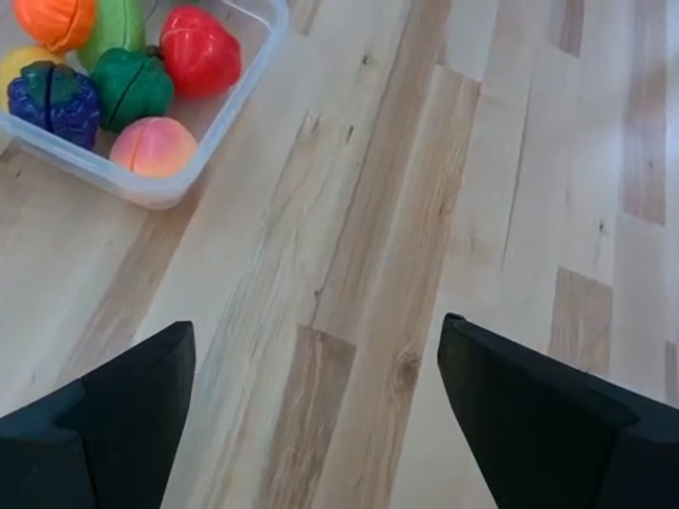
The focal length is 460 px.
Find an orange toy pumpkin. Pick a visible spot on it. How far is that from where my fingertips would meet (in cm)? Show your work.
Where the fingertips would meet: at (314, 339), depth ≈ 11.0 cm
Orange toy pumpkin: at (55, 20), depth ≈ 26.5 cm
Forward = object depth - fingertip depth = 26.5 - 11.0 = 15.5 cm
Right of the fingertips ≈ -13.6 cm
Down from the fingertips ≈ -15.9 cm
Total distance = √(forward² + right² + down²) = √(15.5² + (-13.6)² + (-15.9)²) = 26.0 cm
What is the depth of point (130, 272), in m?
0.287
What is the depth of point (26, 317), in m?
0.267
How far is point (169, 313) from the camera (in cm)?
28.2
